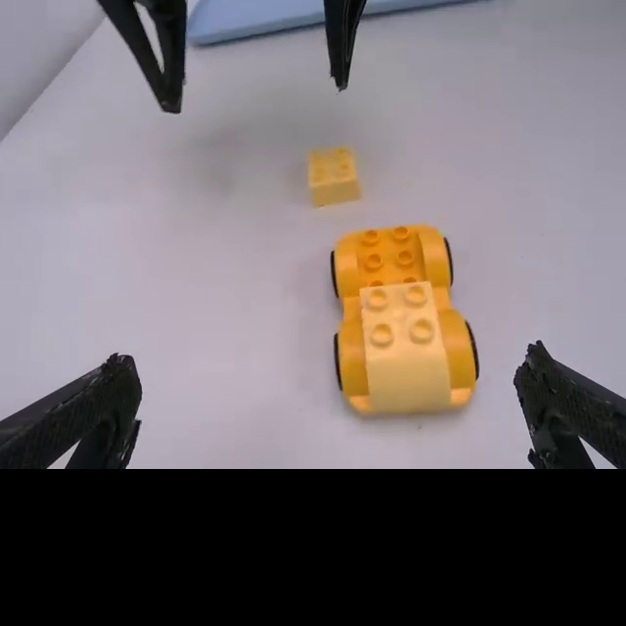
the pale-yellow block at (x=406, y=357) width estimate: 3.1cm
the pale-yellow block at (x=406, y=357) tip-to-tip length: 5.3cm
